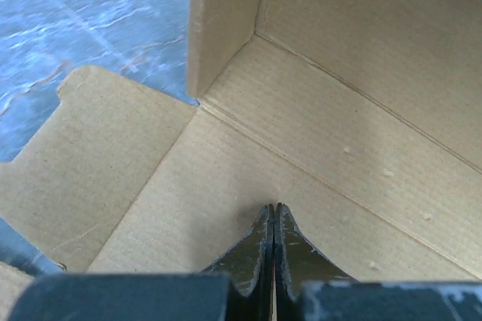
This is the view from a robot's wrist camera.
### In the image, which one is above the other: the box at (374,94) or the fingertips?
The box at (374,94).

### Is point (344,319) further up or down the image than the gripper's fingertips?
Down.

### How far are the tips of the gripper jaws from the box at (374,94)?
7.7 centimeters.

